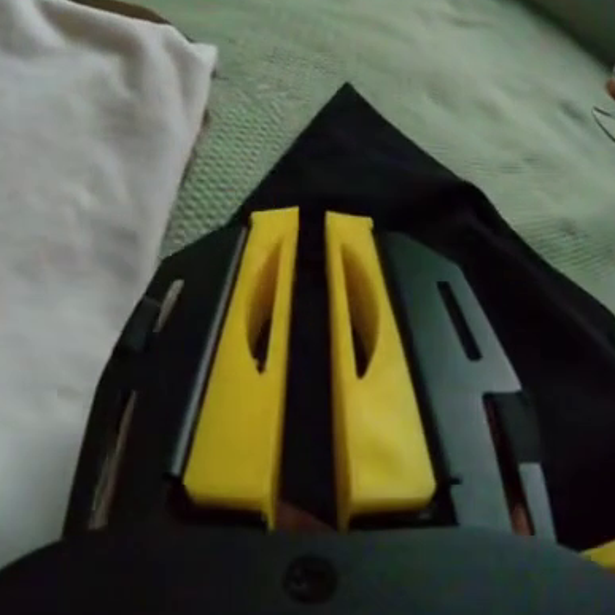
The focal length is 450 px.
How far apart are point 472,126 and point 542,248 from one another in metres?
0.18

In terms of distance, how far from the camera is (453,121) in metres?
0.49

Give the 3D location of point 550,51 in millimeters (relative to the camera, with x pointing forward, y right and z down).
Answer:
(930, 643, -649)

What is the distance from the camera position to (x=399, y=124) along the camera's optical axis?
16.96 inches

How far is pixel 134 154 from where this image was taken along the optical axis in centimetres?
20.4

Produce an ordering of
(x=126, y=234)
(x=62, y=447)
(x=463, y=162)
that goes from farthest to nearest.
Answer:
(x=463, y=162) > (x=126, y=234) > (x=62, y=447)

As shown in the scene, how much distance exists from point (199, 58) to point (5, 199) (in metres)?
0.14

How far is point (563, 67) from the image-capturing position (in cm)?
91.2

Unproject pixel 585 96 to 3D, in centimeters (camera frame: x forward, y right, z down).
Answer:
(87.2, 68.3, -49.2)

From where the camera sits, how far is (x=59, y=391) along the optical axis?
0.537 feet

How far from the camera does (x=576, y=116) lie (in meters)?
0.75

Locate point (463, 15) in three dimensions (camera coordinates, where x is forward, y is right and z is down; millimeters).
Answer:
(748, 323, -589)

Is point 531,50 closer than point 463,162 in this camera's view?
No

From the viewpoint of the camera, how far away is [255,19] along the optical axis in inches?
16.39

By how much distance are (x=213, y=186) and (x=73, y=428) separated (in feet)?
0.63

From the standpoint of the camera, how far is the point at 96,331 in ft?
0.59

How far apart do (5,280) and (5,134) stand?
7.3cm

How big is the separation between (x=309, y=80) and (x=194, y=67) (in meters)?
0.20

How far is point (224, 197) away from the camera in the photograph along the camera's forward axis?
297 millimetres

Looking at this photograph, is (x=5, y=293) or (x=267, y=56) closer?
(x=5, y=293)

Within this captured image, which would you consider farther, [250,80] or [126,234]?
[250,80]

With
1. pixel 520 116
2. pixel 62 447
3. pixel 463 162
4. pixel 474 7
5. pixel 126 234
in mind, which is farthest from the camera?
pixel 474 7

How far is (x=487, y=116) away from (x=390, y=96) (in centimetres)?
18.4
